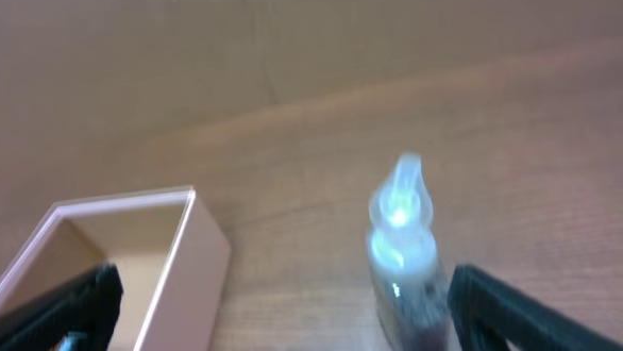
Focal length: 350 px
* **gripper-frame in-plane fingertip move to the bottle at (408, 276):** right 3 inches, then down 3 inches
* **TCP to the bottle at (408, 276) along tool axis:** 4 inches
